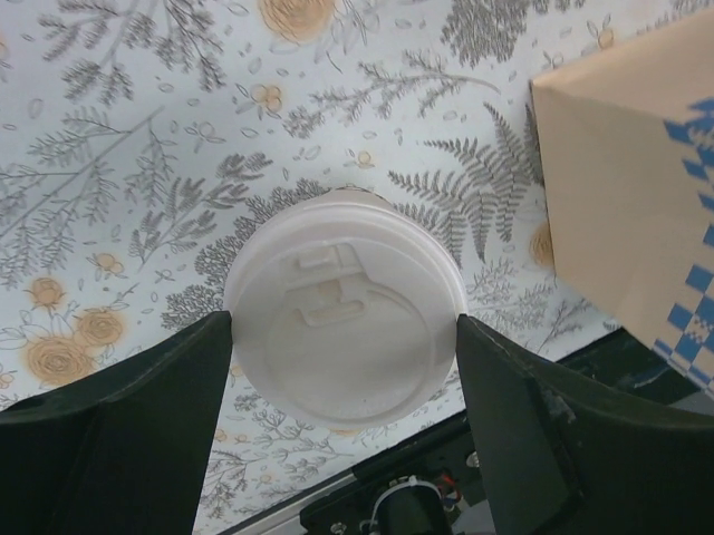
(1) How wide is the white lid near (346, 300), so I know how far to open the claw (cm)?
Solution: 8.7 centimetres, roughly.
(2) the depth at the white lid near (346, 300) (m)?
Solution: 0.145 metres.
